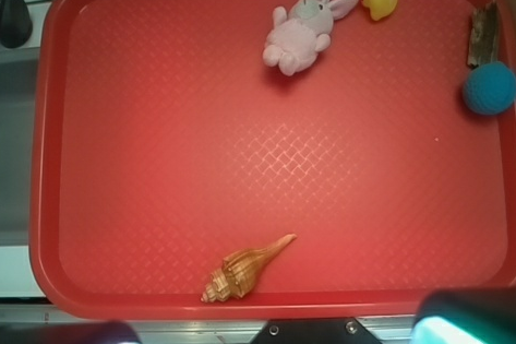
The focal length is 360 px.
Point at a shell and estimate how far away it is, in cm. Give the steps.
Position in the image: (235, 279)
Opposite edges: (232, 254), (258, 276)
Apparent span = sqrt((258 - 232)^2 + (276 - 254)^2) = 34 px
Actual span ≈ 2.5 cm
Depth = focal length * actual span / apparent span = 360 * 2.5 / 34 = 26.5 cm
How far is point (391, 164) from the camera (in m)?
0.30
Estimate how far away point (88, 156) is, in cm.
29.4
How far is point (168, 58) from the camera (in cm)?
30.2
